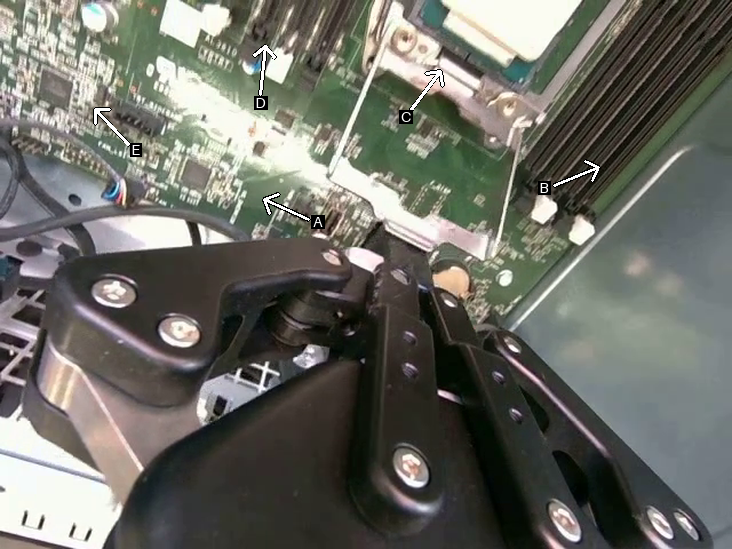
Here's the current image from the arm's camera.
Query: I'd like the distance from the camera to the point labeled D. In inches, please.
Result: 6.0 inches.
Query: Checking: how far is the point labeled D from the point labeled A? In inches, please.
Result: 2.5 inches.
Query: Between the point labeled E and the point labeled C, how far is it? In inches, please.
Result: 5.3 inches.
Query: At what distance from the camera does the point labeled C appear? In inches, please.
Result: 6.4 inches.
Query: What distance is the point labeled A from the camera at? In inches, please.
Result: 7.7 inches.
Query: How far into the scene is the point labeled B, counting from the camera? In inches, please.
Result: 7.4 inches.
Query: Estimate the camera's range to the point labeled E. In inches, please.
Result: 6.9 inches.
